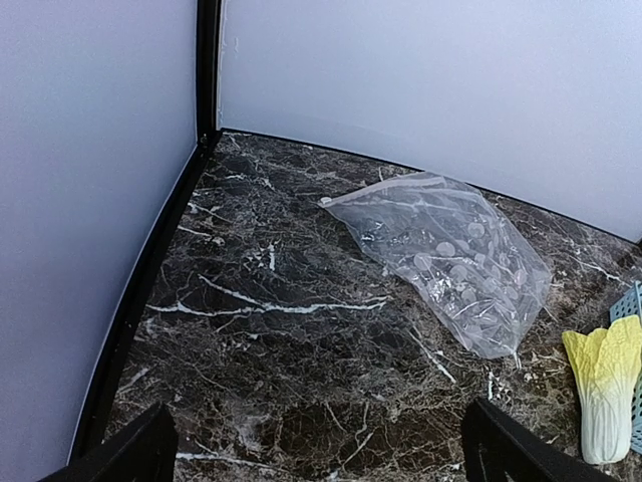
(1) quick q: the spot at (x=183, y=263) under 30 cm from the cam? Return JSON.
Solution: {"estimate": false}
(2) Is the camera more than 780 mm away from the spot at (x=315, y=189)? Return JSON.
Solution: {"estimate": false}
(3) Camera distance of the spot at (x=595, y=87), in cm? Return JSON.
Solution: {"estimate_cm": 43.3}
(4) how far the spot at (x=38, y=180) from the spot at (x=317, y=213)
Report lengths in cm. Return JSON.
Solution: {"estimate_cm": 36.0}
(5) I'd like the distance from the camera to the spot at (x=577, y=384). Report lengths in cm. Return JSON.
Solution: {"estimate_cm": 35.8}
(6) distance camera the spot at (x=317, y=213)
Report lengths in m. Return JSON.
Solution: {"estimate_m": 0.488}
